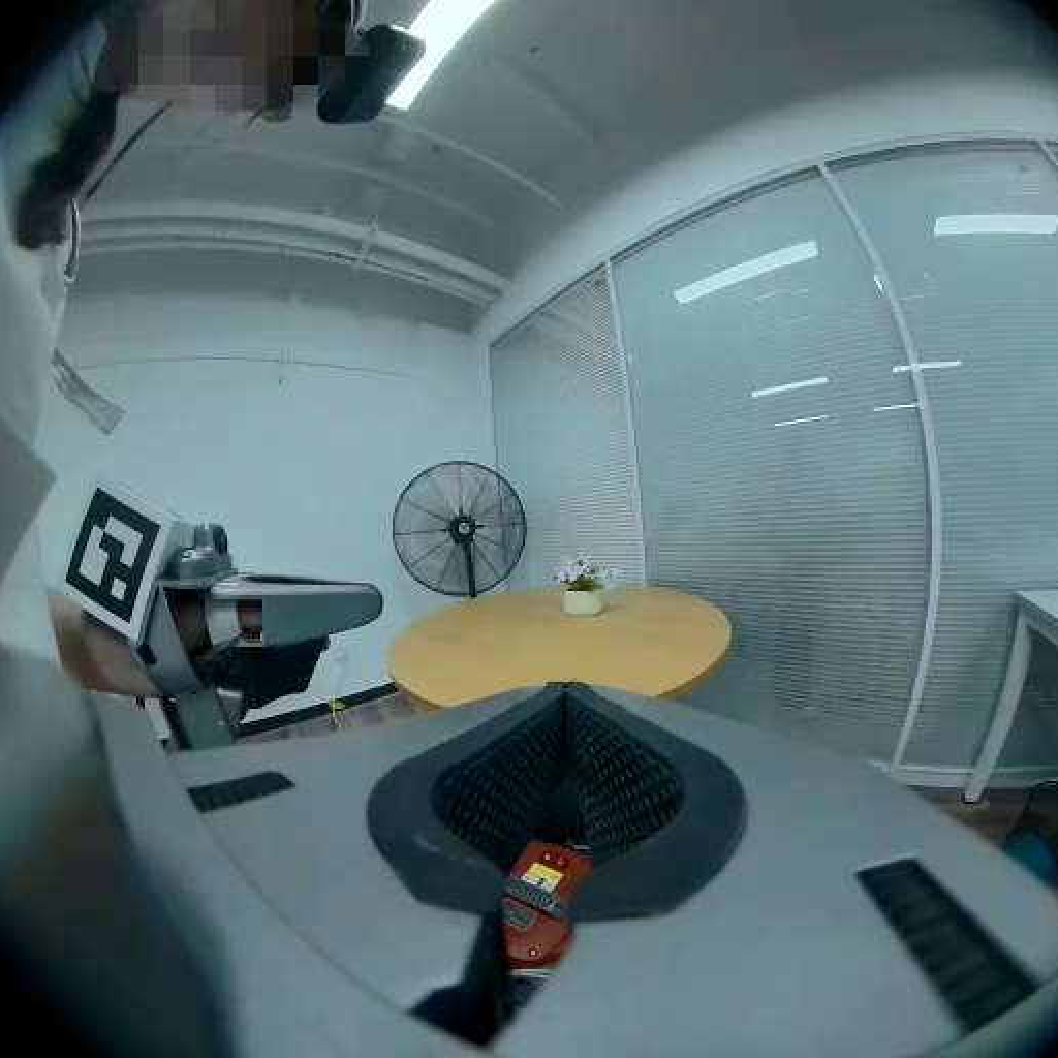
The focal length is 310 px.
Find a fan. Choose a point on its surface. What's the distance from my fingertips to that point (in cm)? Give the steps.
Where the fingertips would meet: pixel (547, 676), depth ≈ 10.7 cm
Fan: pixel (461, 527), depth ≈ 178.2 cm
Forward = object depth − fingertip depth = 178.2 − 10.7 = 167.5 cm
Right of the fingertips ≈ -61.3 cm
Down from the fingertips ≈ -6.6 cm
Distance = √(forward² + right² + down²) = √(167.5² + (-61.3)² + (-6.6)²) = 178.5 cm
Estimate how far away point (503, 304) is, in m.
1.939
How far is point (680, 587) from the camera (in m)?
1.264
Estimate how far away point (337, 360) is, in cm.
157.6
